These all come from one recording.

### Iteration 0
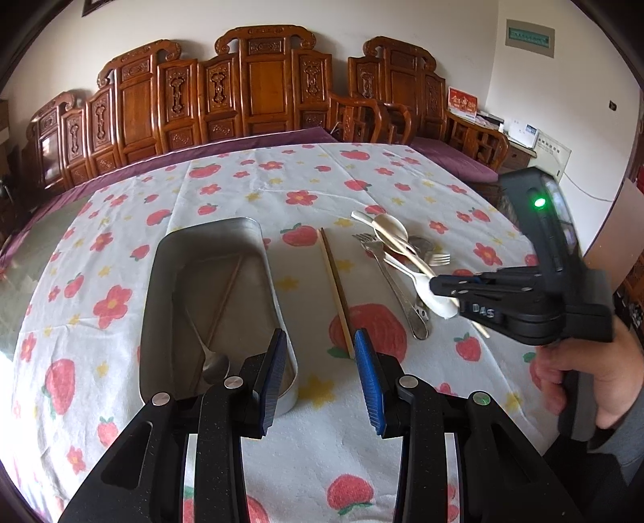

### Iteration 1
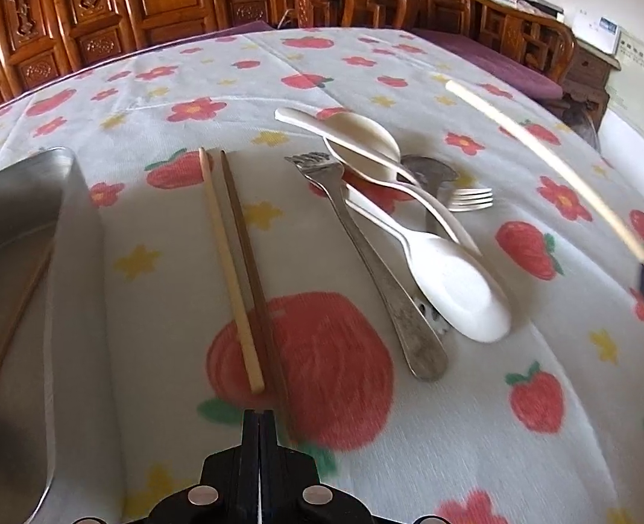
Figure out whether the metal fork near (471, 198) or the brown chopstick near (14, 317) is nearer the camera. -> the brown chopstick
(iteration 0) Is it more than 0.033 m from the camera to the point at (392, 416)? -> yep
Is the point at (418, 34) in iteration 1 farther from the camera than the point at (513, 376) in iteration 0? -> yep
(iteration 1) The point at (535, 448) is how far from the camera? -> around 0.129 m
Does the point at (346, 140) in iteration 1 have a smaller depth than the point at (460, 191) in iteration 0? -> yep
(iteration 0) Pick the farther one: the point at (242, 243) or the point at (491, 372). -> the point at (242, 243)
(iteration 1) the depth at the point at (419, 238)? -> around 0.176 m
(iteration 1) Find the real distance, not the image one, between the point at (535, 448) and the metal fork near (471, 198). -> around 0.156 m
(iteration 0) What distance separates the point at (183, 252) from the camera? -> around 0.268 m
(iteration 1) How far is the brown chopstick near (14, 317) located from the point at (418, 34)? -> around 1.290 m
